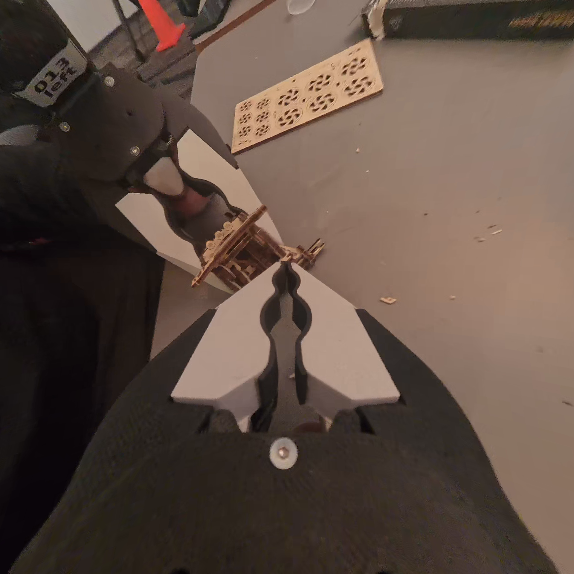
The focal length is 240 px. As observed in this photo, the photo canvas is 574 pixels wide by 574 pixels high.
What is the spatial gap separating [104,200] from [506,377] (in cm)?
26.0

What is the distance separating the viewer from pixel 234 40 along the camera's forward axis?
15.52 inches

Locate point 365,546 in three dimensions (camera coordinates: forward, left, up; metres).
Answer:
(0.038, -0.013, -0.041)

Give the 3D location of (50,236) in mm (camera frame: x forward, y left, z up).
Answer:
(276, 271, 58)

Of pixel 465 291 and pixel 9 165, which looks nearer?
pixel 465 291

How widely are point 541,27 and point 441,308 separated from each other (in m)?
0.22

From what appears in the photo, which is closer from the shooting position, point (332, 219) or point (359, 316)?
point (359, 316)

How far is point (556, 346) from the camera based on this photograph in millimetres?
117

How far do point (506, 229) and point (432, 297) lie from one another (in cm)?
5.9

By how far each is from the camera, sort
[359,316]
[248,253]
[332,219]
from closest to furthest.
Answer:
[359,316] < [248,253] < [332,219]

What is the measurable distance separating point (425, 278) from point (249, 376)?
13.3 cm

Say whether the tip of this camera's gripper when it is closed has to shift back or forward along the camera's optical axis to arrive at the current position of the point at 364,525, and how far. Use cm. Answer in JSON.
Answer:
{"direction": "back", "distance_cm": 11.2}

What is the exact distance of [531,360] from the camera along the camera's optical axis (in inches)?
4.69

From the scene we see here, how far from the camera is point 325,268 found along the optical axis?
183 millimetres

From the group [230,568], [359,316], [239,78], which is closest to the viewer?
[230,568]

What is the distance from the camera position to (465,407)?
0.12 meters

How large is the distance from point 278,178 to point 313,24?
25.0 cm

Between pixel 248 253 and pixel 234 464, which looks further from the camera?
pixel 248 253

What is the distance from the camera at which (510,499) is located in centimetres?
10.6

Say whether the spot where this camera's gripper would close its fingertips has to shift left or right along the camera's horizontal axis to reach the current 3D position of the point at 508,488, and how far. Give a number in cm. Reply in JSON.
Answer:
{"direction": "right", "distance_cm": 9.8}

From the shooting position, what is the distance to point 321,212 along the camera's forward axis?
203mm

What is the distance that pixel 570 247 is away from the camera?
0.13 metres

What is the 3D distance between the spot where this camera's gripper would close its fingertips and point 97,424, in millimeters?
227

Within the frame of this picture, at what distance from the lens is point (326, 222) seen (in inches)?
7.76

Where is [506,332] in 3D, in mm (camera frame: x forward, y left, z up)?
(127, -116, -24)

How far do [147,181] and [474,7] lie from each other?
287 mm

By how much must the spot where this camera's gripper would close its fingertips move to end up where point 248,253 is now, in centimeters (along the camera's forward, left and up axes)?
(2.3, 2.9, 1.0)
